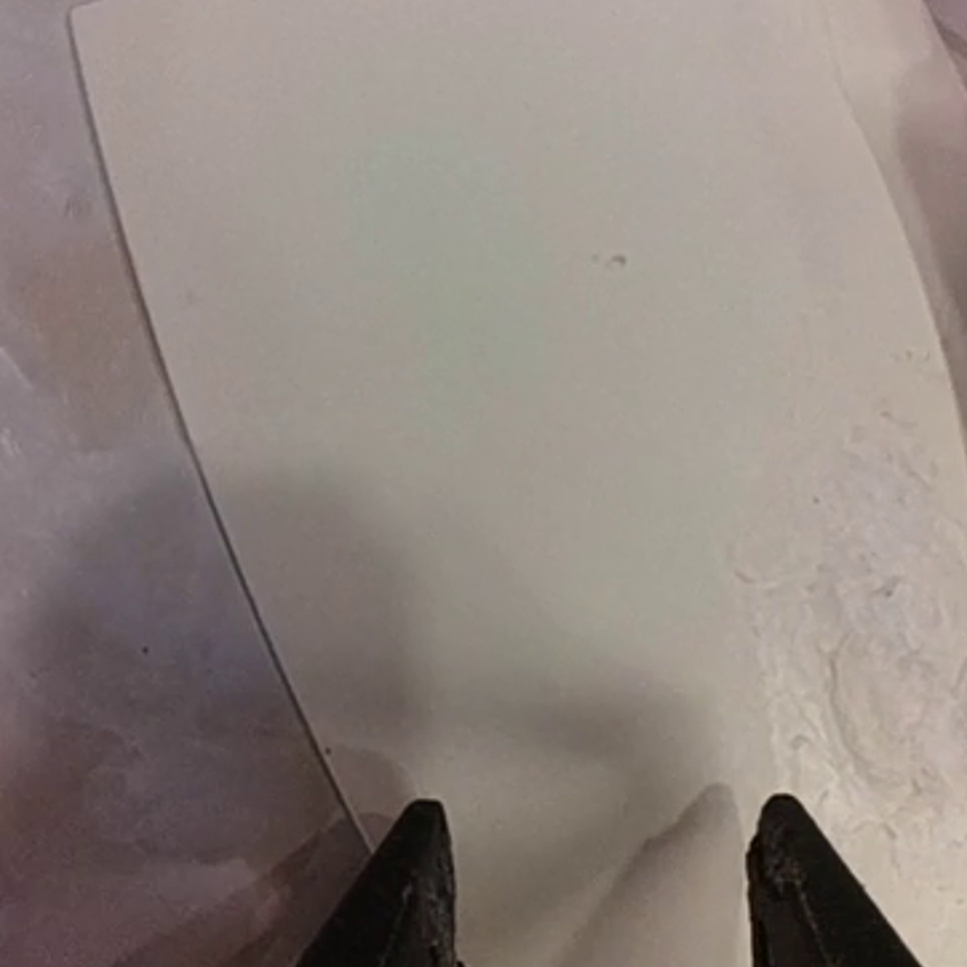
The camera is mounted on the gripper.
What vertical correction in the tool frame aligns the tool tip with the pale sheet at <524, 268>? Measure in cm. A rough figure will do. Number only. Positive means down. -5
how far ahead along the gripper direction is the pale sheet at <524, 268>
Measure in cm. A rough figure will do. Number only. 5
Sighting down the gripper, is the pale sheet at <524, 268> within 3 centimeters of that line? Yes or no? no
